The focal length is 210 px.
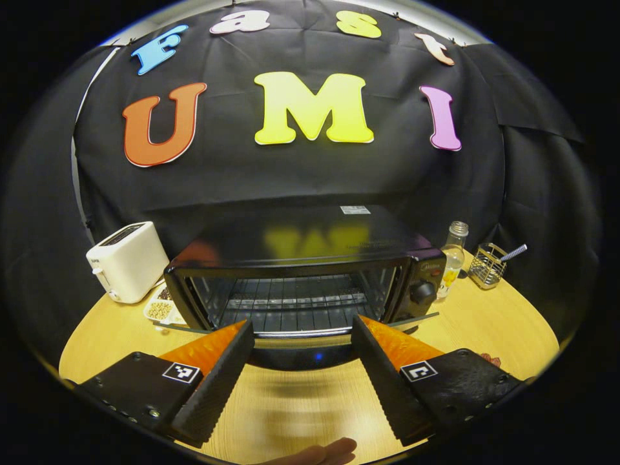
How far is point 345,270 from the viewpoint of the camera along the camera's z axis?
0.184 m

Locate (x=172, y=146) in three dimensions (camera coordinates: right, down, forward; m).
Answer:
(-0.379, -0.276, 0.432)

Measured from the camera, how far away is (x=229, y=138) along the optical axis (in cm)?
45.7

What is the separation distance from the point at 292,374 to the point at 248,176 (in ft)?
1.625

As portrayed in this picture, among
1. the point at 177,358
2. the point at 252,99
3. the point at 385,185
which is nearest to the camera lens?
the point at 177,358

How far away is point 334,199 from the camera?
1.796 ft

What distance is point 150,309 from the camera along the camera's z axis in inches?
11.74

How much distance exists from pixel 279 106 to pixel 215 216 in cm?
37.8

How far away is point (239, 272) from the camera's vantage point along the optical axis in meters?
0.178

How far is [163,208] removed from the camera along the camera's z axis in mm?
486

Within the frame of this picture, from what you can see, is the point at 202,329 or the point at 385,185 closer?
the point at 202,329

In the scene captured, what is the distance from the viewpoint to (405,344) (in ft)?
0.307

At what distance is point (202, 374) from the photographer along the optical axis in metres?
0.062

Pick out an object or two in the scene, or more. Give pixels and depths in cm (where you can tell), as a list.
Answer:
- wire holder (489, 265)
- wire rack (294, 303)
- black electric oven (307, 239): 23.3 cm
- round wooden table (475, 329)
- glass bottle (454, 248)
- white toaster (127, 261): 30.2 cm

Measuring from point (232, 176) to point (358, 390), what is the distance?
0.569 meters

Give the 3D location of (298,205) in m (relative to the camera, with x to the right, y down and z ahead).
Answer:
(-0.031, -0.082, 0.539)

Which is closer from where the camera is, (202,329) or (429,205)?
(202,329)

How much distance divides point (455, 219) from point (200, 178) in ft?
2.760
